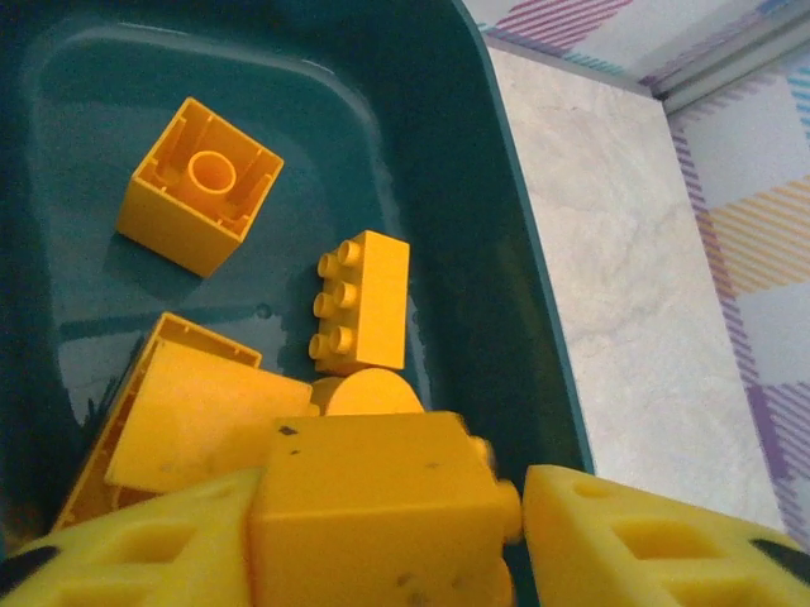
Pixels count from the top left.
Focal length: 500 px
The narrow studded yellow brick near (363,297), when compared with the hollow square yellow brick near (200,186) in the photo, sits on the right.
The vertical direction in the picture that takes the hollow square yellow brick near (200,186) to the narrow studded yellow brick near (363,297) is down.
